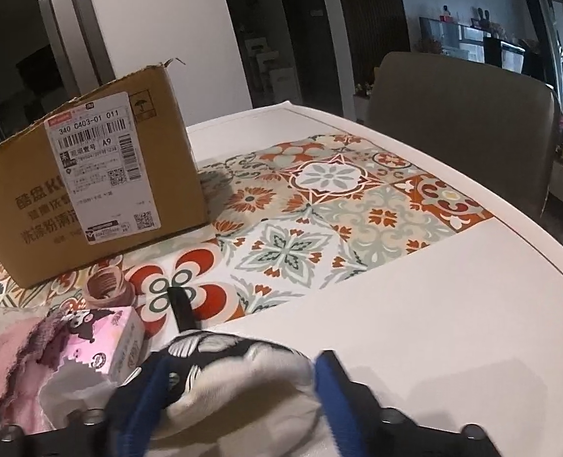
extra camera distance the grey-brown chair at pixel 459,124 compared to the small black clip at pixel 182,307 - 6.9 inches
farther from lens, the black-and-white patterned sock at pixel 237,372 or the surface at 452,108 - the surface at 452,108
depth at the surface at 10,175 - 7.1 inches
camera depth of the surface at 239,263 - 8.9 inches
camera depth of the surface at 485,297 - 6.6 inches
